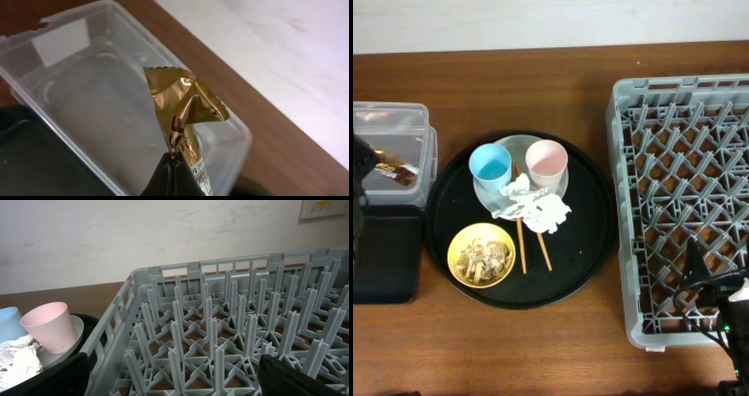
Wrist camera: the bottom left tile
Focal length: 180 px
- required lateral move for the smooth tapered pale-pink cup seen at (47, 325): left
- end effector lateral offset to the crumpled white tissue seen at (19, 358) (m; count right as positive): -0.236
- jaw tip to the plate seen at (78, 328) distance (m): 0.345
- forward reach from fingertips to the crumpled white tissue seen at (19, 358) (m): 0.132
